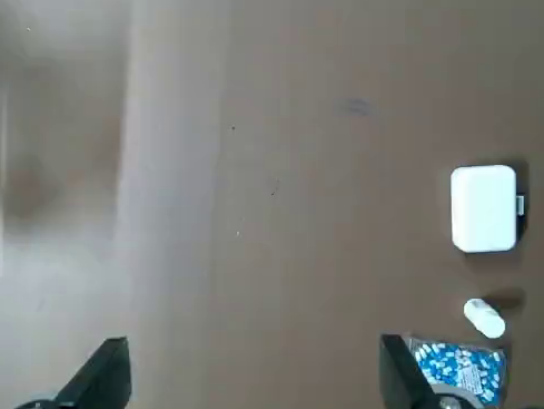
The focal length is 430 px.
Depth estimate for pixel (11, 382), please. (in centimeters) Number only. 64.3
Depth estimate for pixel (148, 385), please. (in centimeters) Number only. 63.2
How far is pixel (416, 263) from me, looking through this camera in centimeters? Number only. 58.2
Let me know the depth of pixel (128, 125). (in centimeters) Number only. 57.6
